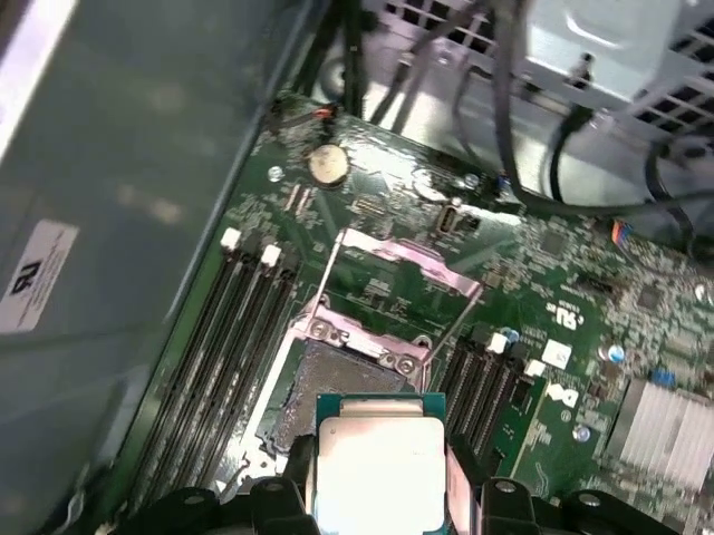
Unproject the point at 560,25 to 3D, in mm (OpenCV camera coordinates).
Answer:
(71, -86, 151)

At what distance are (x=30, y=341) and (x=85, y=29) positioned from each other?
0.08 m

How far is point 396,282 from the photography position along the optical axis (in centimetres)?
22.7

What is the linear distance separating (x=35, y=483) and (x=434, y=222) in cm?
19.9

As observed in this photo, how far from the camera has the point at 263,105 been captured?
22.2cm

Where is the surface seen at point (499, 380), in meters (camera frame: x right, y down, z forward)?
(0.072, 0.054, 0.221)

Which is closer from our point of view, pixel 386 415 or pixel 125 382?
pixel 386 415

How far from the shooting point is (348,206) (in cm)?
22.8

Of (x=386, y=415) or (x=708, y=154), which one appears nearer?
(x=386, y=415)

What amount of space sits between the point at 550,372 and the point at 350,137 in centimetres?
16.0

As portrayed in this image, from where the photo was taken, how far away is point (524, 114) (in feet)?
0.81

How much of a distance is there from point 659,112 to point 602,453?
180 mm

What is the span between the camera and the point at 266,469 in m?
0.22

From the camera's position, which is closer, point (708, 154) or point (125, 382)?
point (125, 382)

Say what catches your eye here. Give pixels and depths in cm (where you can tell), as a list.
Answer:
- cpu (378,464): 14.7 cm
- black motherboard socket (335,386)

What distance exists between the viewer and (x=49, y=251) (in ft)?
0.36

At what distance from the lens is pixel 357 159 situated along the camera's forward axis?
22.9 cm

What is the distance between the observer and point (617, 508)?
3.90 inches
